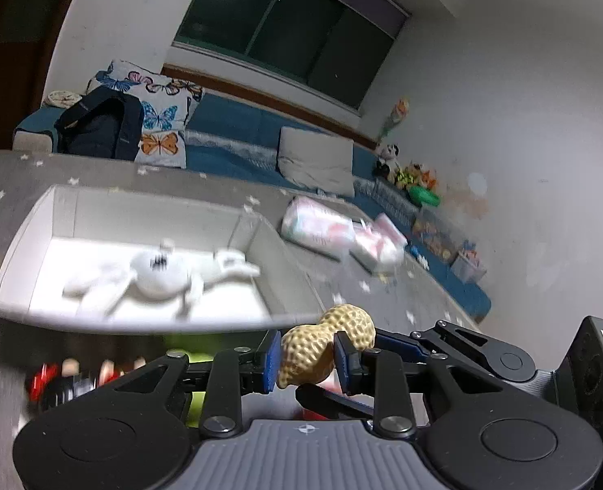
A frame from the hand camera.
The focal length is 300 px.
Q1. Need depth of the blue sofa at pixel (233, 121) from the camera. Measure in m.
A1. Around 1.827 meters.

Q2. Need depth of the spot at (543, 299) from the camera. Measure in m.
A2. Around 1.489 meters.

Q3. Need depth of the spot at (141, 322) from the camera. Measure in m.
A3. Around 0.179 meters.

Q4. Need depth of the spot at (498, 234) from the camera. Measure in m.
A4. Around 1.813 meters.

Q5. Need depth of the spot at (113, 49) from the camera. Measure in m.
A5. Around 1.289 meters.

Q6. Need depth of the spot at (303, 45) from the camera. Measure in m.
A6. Around 2.418 meters.

